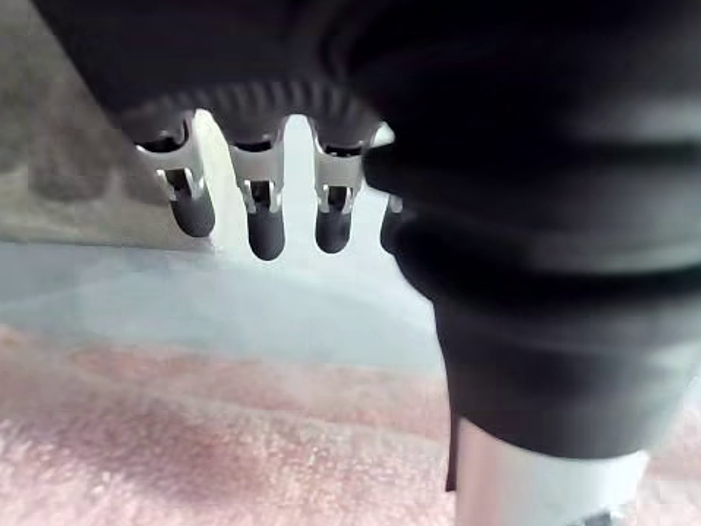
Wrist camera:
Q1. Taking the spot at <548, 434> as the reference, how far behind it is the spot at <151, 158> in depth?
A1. Around 0.063 m

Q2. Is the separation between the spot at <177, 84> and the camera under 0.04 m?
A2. Nope

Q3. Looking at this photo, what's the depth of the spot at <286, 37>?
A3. Around 0.072 m

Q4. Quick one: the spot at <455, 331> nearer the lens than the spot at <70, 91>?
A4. Yep

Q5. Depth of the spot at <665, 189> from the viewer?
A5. Around 0.053 m

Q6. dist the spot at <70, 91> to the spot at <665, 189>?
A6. Around 0.158 m

